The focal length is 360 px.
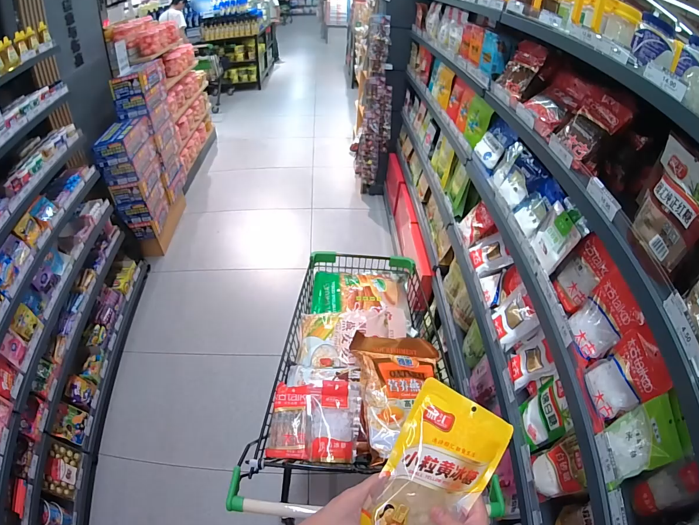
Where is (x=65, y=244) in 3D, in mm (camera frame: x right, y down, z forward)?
(-1350, -142, 1338)

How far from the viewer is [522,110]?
85.1 centimetres

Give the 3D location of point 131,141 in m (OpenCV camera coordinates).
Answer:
(-1.206, -0.729, 1.696)

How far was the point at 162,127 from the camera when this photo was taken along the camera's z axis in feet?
6.504

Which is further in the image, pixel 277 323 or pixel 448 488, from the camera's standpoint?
pixel 277 323

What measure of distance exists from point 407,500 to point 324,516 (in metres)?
0.105

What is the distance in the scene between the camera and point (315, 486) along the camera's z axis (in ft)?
4.315

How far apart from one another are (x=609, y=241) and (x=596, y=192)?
10.5 cm

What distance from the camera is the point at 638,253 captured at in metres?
0.471

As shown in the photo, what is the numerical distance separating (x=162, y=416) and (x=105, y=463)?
408mm

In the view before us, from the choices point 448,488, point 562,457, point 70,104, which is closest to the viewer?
point 448,488

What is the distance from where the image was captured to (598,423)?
1.748 ft

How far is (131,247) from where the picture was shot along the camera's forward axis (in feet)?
6.165

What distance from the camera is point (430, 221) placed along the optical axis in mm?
1766

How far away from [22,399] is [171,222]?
1.628 metres

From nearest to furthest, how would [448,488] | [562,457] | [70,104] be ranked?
[448,488]
[562,457]
[70,104]

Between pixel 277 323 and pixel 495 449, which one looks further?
pixel 277 323

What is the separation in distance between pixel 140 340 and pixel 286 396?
1374 millimetres

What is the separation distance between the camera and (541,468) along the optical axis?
0.696 m

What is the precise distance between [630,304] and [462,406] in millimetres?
458

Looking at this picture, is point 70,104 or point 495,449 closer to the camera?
point 495,449

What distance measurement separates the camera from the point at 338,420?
0.753 meters

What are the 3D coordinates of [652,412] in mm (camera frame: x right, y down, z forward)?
(545, 234, 426)
